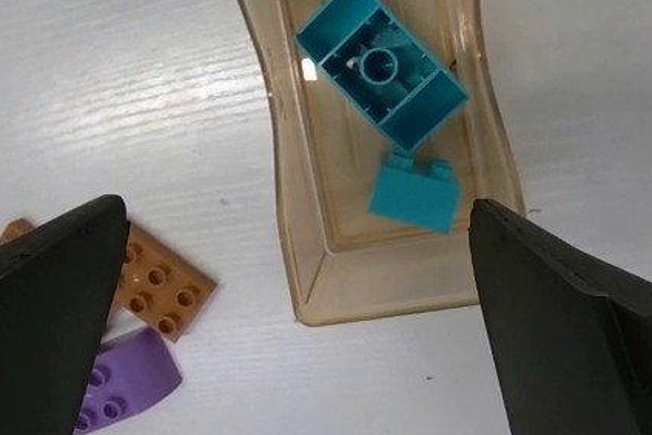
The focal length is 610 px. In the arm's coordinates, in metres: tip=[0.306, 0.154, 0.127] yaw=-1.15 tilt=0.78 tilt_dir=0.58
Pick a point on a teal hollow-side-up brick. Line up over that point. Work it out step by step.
Teal hollow-side-up brick: at (355, 39)
Going straight down, the gripper lands at: (348, 153)
Offset right in the image ≈ 0.007 m
Offset up in the image ≈ 0.046 m
Image right, in the arm's axes = (cos(yaw), sin(yaw)) = (cos(-1.15), sin(-1.15)) = (0.408, -0.913)
Image up, in the arm's axes = (-sin(yaw), cos(yaw)) = (0.913, 0.408)
Move = offset right * image right + offset up * image up = 0.007 * (0.408, -0.913) + 0.046 * (0.913, 0.408) = (0.045, 0.012) m
Target = tip + move = (0.306, 0.154) + (0.045, 0.012) = (0.351, 0.166) m
Distance to move = sqrt(0.045^2 + 0.012^2) = 0.047 m
Lined up already (within 0.02 m)? 0.047 >= 0.02, so no
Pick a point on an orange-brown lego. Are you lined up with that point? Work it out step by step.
Orange-brown lego: at (162, 289)
Going straight down, the gripper lands at: (348, 153)
Offset right in the image ≈ -0.081 m
Offset up in the image ≈ -0.061 m
Image right, in the arm's axes = (cos(yaw), sin(yaw)) = (cos(-1.15), sin(-1.15)) = (0.408, -0.913)
Image up, in the arm's axes = (-sin(yaw), cos(yaw)) = (0.913, 0.408)
Move = offset right * image right + offset up * image up = -0.081 * (0.408, -0.913) + (-0.061) * (0.913, 0.408) = (-0.089, 0.049) m
Target = tip + move = (0.306, 0.154) + (-0.089, 0.049) = (0.217, 0.203) m
Distance to move = sqrt((-0.089)^2 + 0.049^2) = 0.102 m
Lined up (within 0.02 m)? 0.102 >= 0.02, so no
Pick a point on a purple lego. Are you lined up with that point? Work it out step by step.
Purple lego: at (136, 374)
Going straight down, the gripper lands at: (348, 153)
Offset right in the image ≈ -0.092 m
Offset up in the image ≈ -0.098 m
Image right, in the arm's axes = (cos(yaw), sin(yaw)) = (cos(-1.15), sin(-1.15)) = (0.408, -0.913)
Image up, in the arm's axes = (-sin(yaw), cos(yaw)) = (0.913, 0.408)
Move = offset right * image right + offset up * image up = -0.092 * (0.408, -0.913) + (-0.098) * (0.913, 0.408) = (-0.127, 0.044) m
Target = tip + move = (0.306, 0.154) + (-0.127, 0.044) = (0.179, 0.198) m
Distance to move = sqrt((-0.127)^2 + 0.044^2) = 0.134 m
Lined up (within 0.02 m)? 0.134 >= 0.02, so no
